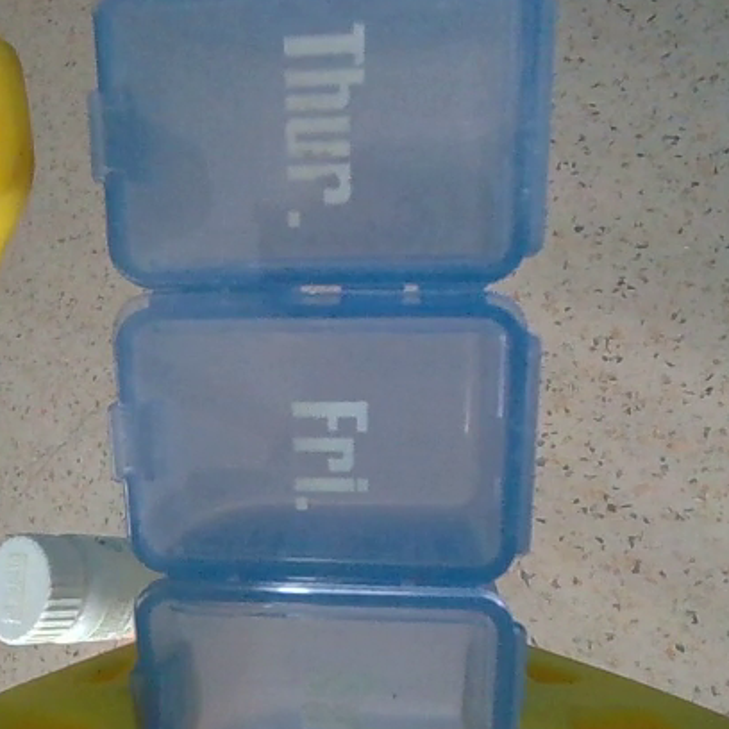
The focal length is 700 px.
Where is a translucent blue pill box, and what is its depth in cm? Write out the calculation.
Position in the image: (313, 706)
Edges: (139, 701), (517, 714)
Size in the image = sqrt((517 - 139)^2 + (714 - 701)^2) = 378 px
Real size: about 3.9 cm
Distance = focal length * real size / size in the image = 700 * 3.9 / 378 = 7.2 cm
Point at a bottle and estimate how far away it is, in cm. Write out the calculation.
Position in the image: (59, 590)
Edges: (69, 535), (69, 642)
Size in the image = 642 - 535 = 107 px
Real size: about 4.1 cm
Distance = focal length * real size / size in the image = 700 * 4.1 / 107 = 26.8 cm
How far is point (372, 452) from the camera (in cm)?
6.5
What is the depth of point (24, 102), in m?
0.073
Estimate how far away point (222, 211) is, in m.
0.062
